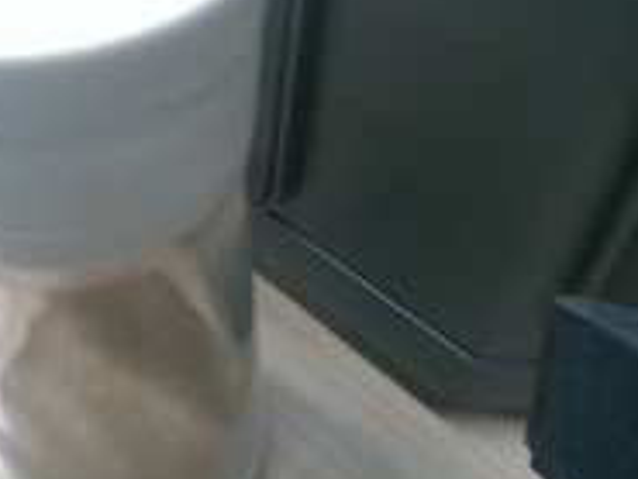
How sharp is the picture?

Blurry and low in detail

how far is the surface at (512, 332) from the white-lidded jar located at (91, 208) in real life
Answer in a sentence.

The white-lidded jar located at (91, 208) and the surface at (512, 332) are 3.7 inches apart.

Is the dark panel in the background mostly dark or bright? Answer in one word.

Dark

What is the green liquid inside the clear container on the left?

The container holds something brown and powdery-looking, not a green liquid.

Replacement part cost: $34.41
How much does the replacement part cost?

The replacement part costs $34.41.

